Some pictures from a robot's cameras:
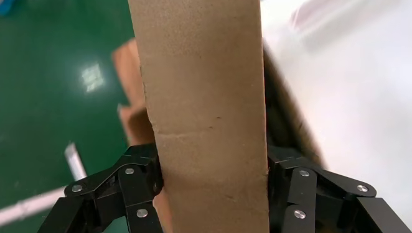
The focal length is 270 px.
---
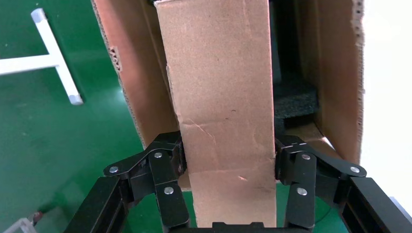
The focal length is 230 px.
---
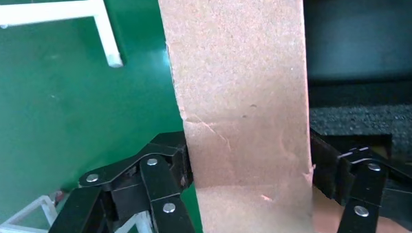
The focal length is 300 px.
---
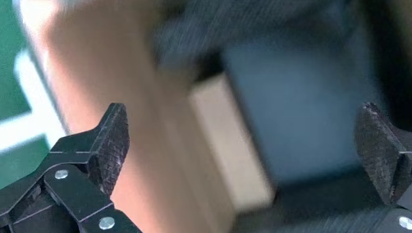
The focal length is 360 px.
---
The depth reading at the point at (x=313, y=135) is 19.1 inches.
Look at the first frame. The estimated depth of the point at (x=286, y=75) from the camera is 23.2 inches.
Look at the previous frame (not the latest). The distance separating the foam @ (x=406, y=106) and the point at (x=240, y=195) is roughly 11.7 inches.
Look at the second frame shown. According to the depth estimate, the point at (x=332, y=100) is 14.8 inches from the camera.
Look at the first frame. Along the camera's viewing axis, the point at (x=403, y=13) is 20.7 inches out.
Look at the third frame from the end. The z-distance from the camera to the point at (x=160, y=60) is 17.3 inches.
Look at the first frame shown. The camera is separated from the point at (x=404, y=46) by 20.9 inches.
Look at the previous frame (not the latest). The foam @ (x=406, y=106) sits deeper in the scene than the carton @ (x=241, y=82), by 8.3 inches.
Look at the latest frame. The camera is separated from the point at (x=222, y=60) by 19.6 inches.
